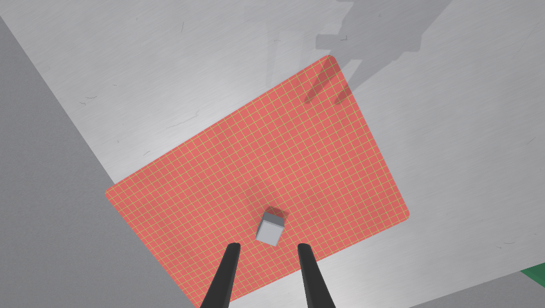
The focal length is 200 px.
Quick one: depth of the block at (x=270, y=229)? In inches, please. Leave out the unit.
9.8
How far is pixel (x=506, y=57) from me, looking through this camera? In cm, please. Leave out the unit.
22.1
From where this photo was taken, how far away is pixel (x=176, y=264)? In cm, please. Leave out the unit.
29.0
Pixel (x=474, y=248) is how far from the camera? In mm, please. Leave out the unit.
274
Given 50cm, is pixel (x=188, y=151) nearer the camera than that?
yes
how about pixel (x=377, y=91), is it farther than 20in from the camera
no
